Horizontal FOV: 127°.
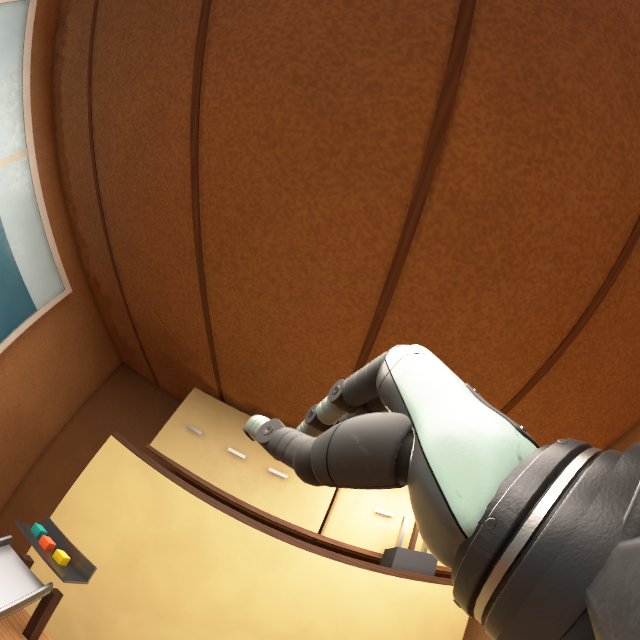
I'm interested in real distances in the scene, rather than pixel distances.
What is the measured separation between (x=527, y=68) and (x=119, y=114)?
1513 millimetres

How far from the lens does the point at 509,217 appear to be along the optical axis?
656mm

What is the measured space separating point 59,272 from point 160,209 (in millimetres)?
1163

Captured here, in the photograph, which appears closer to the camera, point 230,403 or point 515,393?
point 515,393

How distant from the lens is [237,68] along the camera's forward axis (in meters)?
0.638

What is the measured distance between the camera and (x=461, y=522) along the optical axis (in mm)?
53

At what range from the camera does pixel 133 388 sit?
227.2 cm

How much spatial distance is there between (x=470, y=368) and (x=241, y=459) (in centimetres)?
136.6

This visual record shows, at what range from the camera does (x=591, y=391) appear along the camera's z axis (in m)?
0.826

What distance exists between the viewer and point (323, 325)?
1.154 meters

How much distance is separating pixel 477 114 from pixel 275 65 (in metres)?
0.581

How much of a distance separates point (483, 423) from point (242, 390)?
1.790 metres

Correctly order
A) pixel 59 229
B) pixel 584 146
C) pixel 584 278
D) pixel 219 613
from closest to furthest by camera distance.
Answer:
pixel 584 146 < pixel 584 278 < pixel 219 613 < pixel 59 229

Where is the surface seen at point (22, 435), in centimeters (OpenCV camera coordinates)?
(-241.2, 93.6, 131.3)

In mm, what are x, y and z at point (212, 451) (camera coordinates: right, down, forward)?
(-660, 808, 1571)

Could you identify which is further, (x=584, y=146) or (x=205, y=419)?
(x=205, y=419)

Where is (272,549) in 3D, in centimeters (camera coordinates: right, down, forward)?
(-21.7, 104.9, 102.3)

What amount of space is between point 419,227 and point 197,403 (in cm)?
173.2

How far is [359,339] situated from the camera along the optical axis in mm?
1130

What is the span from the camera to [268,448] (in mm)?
132

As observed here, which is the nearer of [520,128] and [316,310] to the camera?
[520,128]

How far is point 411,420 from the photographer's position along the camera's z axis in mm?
92

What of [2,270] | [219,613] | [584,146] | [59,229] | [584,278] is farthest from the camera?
[59,229]
